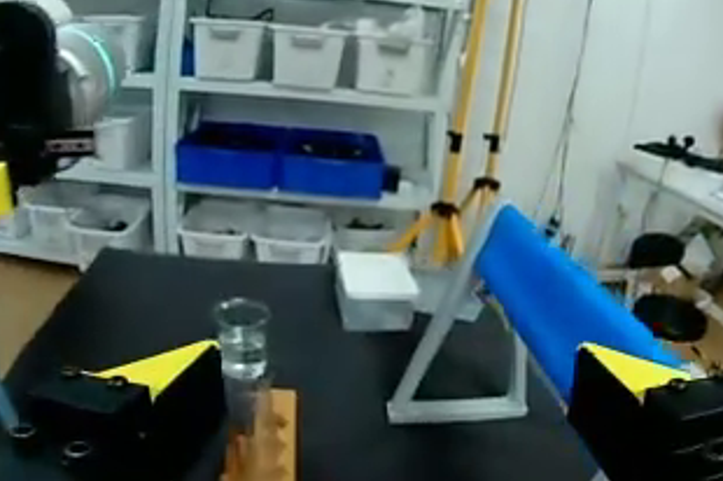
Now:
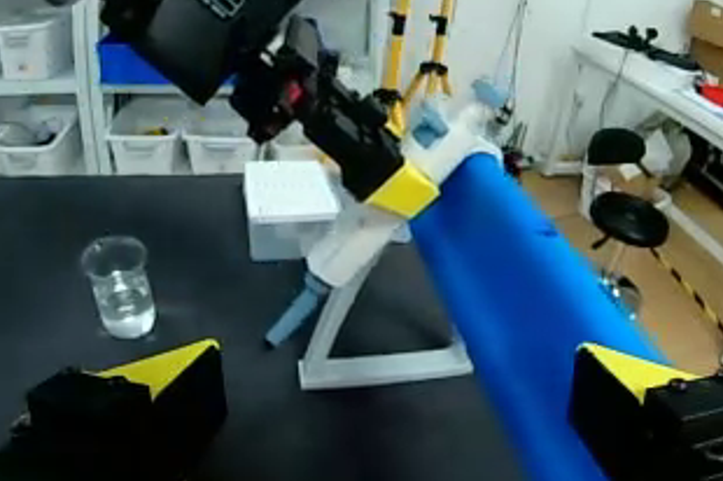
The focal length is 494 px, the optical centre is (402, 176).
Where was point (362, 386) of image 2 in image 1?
[440, 422]
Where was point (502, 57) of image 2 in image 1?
[550, 173]
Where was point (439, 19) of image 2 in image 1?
[492, 137]
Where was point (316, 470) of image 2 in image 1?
out of view
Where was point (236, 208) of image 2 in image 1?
[325, 290]
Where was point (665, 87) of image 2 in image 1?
[702, 191]
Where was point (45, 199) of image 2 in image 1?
[152, 271]
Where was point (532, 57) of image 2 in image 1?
[579, 172]
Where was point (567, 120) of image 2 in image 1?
[612, 231]
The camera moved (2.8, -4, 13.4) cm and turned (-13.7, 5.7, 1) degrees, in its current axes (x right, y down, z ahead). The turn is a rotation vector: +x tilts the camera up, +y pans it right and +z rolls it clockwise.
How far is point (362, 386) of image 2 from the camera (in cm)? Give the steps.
Same point in image 1: (440, 422)
Lens distortion: too large to triangulate
Depth by eye ≈ 41.9 cm
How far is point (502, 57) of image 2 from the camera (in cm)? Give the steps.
Same point in image 1: (550, 173)
Lens distortion: small
Without the rotation = (550, 173) rotated by (13.7, -5.7, -1) degrees = (500, 52)
Shift in y = 52 - 57 = -5 px, too small to triangulate
Depth by eye ≈ 256.3 cm
